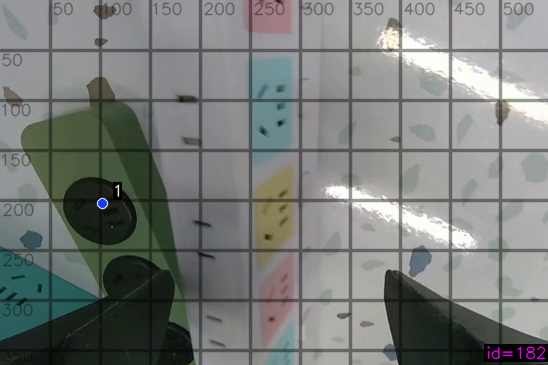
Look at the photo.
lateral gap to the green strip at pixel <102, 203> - Left by 8.8 centimeters.
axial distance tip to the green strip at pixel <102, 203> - 4.6 centimeters.
